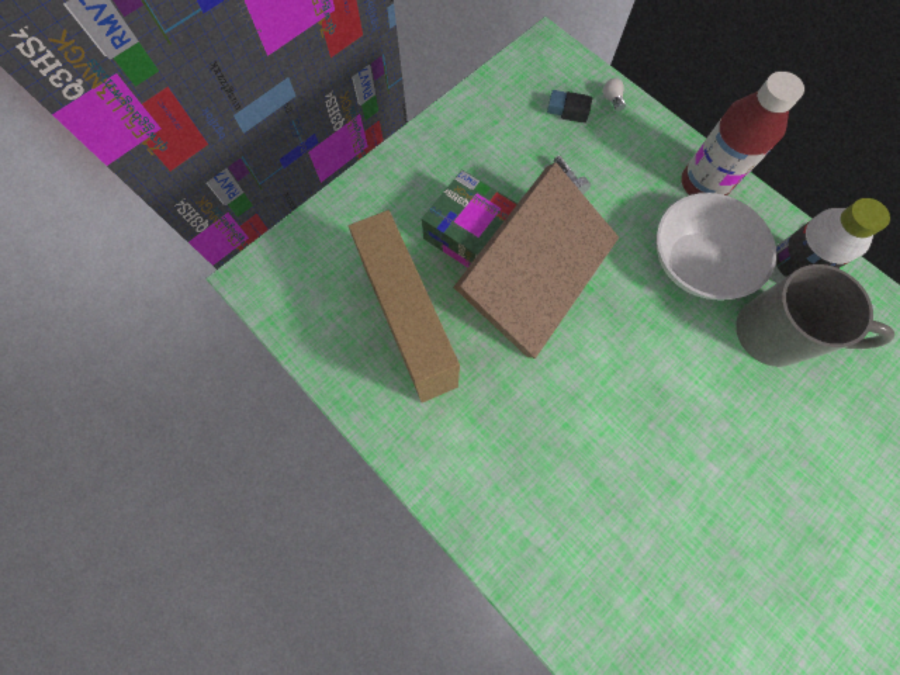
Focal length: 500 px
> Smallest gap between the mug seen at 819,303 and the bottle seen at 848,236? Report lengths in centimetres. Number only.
1.4
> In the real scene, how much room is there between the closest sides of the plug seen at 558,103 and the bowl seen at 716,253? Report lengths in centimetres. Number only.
14.1
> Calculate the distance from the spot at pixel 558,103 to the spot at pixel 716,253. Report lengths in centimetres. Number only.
23.1
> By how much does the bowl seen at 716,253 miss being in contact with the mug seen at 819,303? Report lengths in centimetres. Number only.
0.5
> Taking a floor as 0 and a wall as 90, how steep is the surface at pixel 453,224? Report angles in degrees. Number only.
0
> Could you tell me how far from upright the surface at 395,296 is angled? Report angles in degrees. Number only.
90
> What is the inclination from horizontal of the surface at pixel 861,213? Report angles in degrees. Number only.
1
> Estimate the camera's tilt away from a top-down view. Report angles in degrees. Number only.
17
